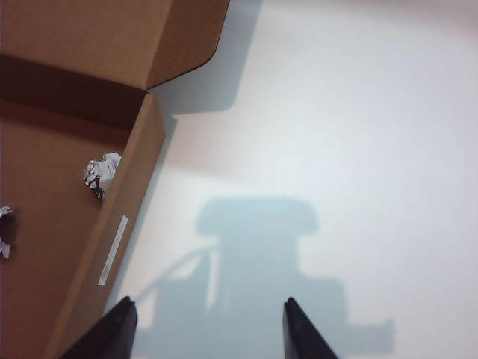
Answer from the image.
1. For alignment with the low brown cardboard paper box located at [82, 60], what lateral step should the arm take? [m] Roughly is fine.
left: 0.10
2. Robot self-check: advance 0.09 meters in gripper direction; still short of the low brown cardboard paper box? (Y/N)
Y
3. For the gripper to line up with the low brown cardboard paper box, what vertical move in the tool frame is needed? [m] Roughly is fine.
up: 0.03
